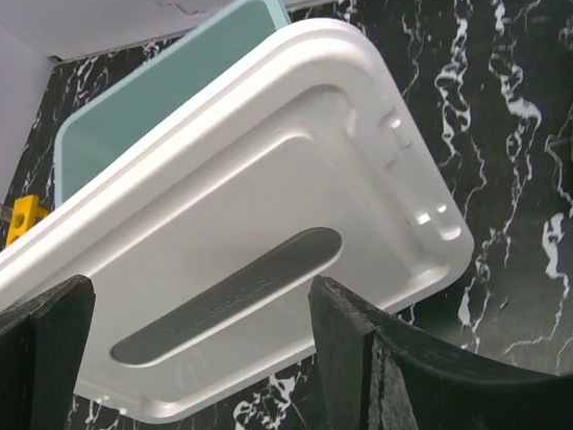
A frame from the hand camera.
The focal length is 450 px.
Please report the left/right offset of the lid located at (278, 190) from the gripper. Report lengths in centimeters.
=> It comes to 4 cm right.
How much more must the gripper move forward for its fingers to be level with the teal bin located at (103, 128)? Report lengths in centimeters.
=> Roughly 35 cm.
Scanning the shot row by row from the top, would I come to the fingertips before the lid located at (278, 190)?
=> No.
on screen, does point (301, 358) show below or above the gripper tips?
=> In the image, point (301, 358) is below the gripper tips.
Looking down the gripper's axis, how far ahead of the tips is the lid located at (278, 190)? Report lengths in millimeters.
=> Roughly 75 mm ahead of the tips.
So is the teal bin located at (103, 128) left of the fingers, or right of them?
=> Looks like left.
